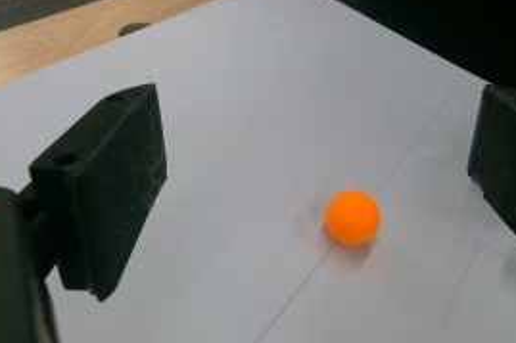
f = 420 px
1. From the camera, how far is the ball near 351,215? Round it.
approximately 29 cm
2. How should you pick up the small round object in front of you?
Centre your fingers on either side of it and close them slowly and gently so it doesn't roll away.
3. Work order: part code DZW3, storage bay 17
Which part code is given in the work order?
The part code in the work order is DZW3.
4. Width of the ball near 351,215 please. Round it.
approximately 4 cm
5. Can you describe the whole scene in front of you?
A small, bright orange ball rests on a pale, flat surface marked with a few thin lines. My two dark gripper fingers are open on either side of the view. A strip of light wood shows at the top left, and there is a dark area at the top right.
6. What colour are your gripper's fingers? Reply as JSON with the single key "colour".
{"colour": "black"}
